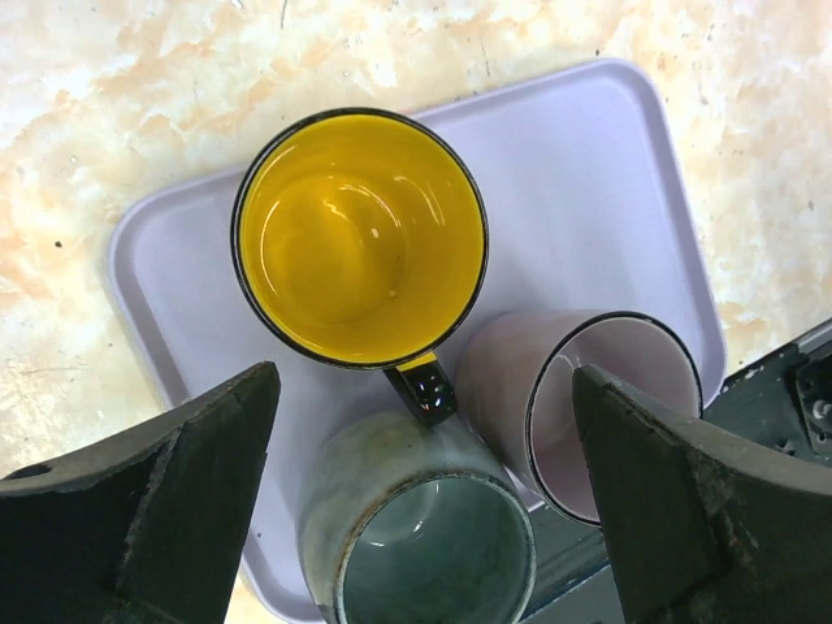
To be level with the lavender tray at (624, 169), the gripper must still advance 180 mm.
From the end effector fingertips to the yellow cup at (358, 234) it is 118 mm.
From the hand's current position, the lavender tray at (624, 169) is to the right.
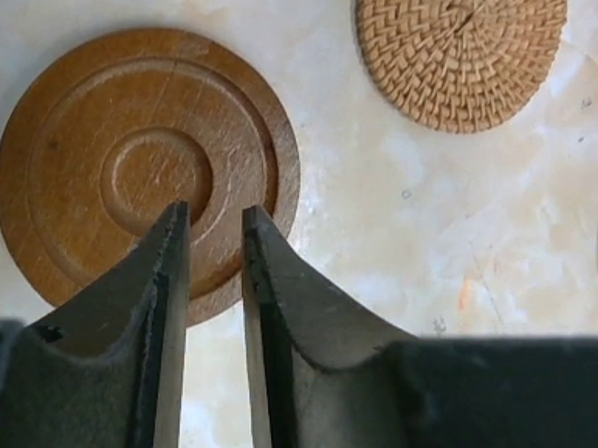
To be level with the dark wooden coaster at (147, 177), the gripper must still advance 49 mm.
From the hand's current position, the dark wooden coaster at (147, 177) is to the left.
